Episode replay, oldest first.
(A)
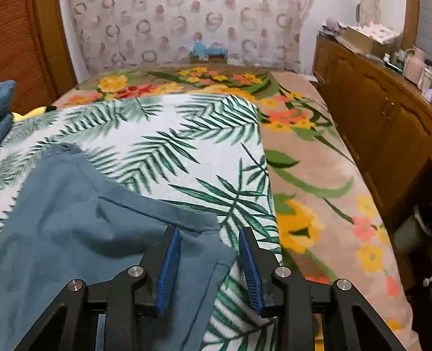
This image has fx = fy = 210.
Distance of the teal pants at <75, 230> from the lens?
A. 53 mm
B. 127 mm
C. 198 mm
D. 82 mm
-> B
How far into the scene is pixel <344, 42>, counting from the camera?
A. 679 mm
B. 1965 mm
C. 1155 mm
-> C
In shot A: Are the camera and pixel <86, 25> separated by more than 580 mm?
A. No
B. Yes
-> B
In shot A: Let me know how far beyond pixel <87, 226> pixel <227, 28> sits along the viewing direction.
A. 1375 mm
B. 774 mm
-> A
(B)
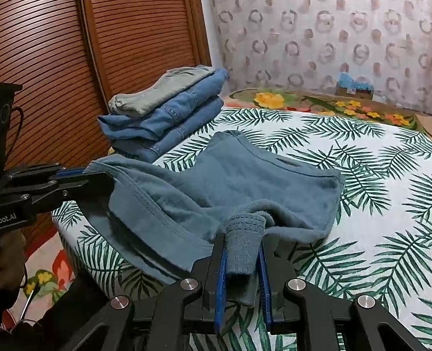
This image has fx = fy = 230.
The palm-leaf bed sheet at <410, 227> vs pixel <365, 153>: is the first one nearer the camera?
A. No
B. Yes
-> B
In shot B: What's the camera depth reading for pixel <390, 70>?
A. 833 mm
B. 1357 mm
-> B
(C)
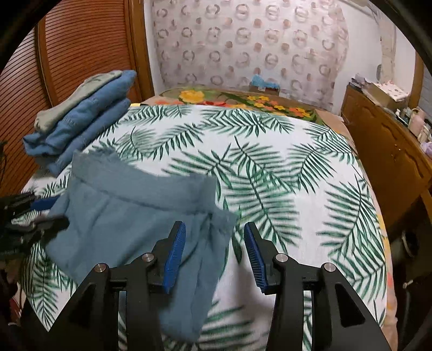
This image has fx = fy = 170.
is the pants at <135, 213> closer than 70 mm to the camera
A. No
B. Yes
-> A
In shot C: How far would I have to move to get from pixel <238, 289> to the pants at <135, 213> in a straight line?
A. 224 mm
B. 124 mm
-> B
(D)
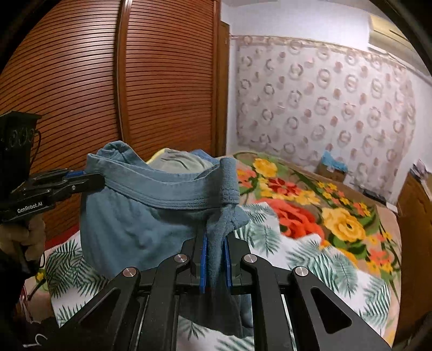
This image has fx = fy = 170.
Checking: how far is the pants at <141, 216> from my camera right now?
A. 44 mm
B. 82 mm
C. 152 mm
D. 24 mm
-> C
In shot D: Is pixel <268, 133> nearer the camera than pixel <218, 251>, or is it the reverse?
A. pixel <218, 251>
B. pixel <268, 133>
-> A
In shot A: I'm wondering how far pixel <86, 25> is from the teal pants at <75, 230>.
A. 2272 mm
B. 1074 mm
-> A
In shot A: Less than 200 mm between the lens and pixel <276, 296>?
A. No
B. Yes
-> B
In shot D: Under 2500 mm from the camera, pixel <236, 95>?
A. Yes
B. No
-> A
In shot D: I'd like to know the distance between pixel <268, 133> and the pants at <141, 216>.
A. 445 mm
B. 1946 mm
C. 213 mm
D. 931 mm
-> B
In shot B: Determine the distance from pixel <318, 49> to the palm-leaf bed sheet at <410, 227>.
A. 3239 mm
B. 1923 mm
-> B
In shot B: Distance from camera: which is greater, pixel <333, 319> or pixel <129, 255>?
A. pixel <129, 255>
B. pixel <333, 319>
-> A
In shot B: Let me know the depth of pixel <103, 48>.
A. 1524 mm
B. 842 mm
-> B
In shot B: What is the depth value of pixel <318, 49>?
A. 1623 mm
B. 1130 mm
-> A
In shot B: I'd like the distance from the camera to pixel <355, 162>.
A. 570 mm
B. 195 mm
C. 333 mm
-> C
